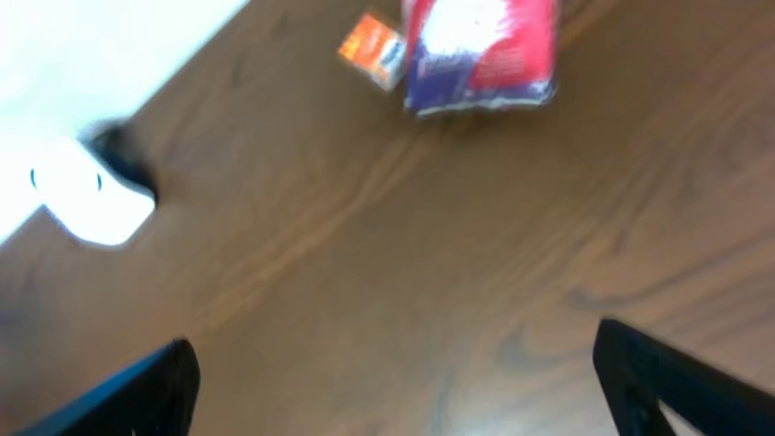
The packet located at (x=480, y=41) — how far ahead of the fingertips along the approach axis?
It's 282 millimeters.
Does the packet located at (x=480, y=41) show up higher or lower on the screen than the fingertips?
In the image, the packet located at (x=480, y=41) appears higher than the fingertips.
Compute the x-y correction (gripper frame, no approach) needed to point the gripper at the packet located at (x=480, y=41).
Move the gripper 77 millimeters to the right and 68 millimeters up.
